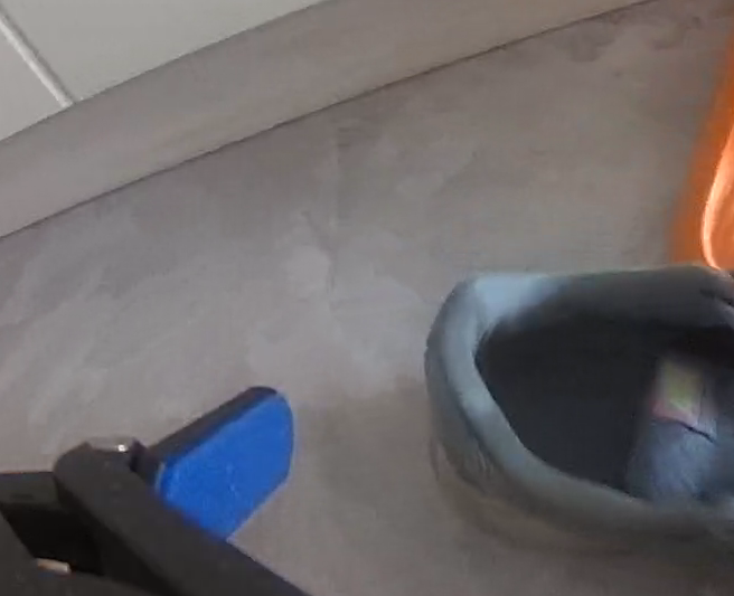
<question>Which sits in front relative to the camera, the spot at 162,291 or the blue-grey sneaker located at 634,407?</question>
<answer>the blue-grey sneaker located at 634,407</answer>
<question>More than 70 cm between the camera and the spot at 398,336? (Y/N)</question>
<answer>N</answer>
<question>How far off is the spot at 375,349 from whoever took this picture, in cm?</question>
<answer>36.4 cm</answer>
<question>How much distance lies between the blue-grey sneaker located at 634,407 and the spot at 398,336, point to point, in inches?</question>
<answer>5.6 in</answer>
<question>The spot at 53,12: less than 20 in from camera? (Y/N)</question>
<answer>Y</answer>
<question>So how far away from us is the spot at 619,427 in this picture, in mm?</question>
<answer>239 mm</answer>
